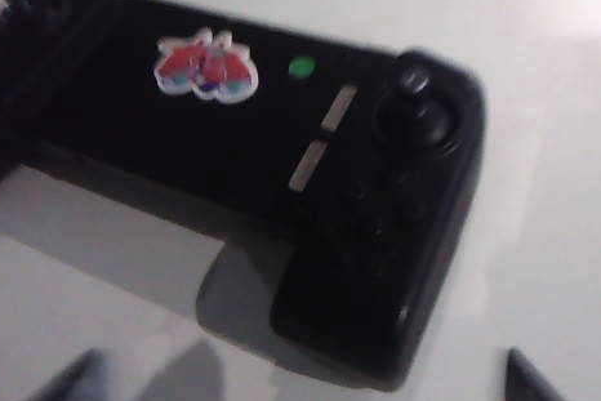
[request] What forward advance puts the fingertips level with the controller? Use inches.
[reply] 4.1
